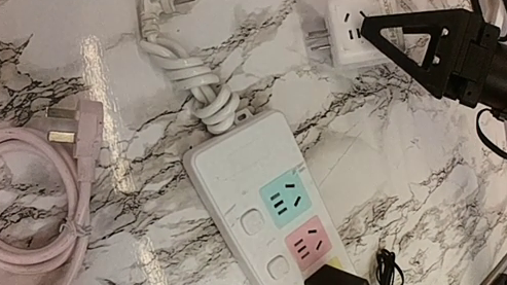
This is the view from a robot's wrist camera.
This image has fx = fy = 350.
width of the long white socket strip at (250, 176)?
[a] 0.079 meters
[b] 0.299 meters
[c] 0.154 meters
a
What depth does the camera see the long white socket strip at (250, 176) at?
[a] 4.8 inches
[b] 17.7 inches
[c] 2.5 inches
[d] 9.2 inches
d
